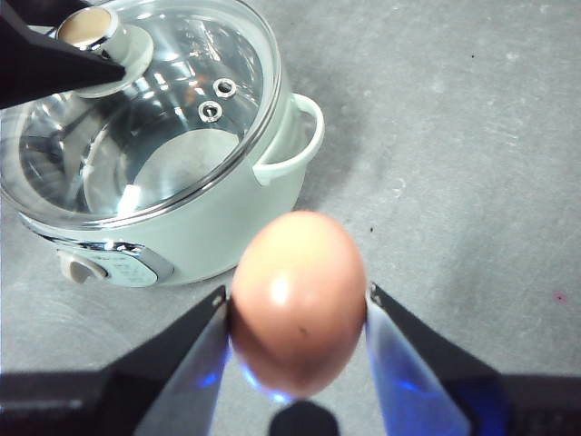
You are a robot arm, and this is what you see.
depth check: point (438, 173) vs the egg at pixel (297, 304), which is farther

point (438, 173)

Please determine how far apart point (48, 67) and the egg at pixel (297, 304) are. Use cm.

22.2

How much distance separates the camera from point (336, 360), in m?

0.112

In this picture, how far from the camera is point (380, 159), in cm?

41.8

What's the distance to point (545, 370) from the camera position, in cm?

30.8

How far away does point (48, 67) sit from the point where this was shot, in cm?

23.7

